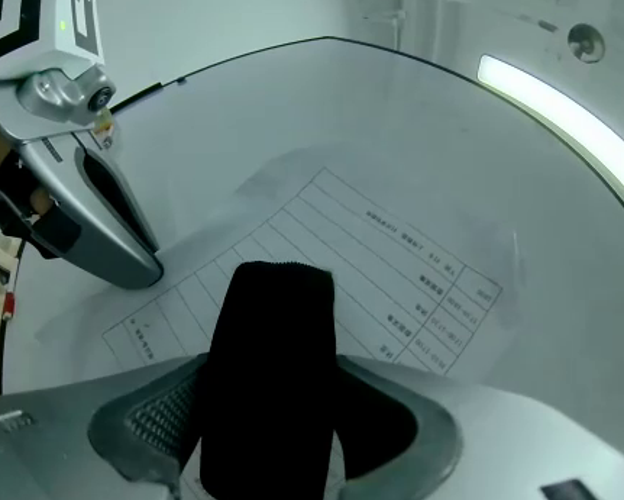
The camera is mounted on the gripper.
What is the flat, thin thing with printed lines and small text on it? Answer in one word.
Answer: Paper
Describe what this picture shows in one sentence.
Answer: A gripper holds a black object above a white surface where a printed sheet lies, with another robot gripper at the left.
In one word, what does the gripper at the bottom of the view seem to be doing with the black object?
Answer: Holding
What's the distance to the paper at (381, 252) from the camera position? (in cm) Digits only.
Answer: 14.8
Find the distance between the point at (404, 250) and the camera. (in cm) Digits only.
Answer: 14.9
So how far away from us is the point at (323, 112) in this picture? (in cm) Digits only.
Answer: 26.3
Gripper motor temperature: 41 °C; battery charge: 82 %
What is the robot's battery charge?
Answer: 82 %
